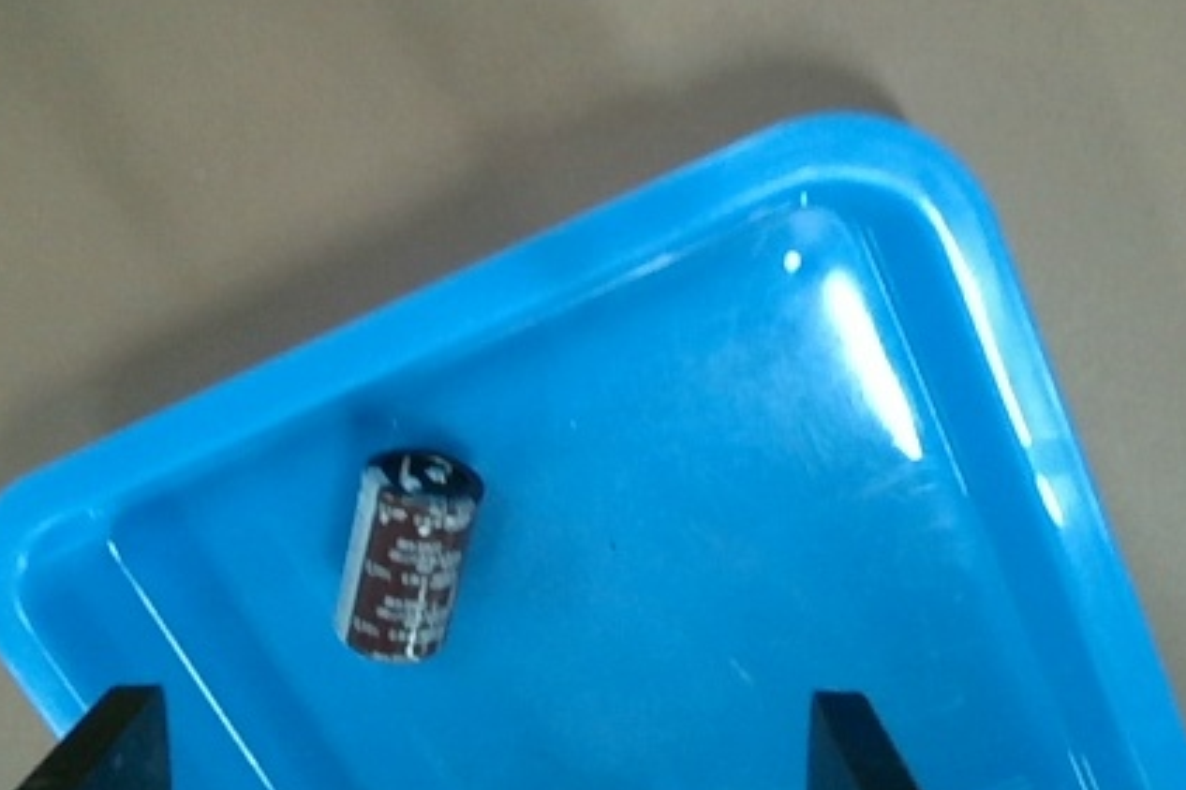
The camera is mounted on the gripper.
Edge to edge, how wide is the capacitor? 28 millimeters
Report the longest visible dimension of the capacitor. 52 millimeters
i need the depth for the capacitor 260 millimeters
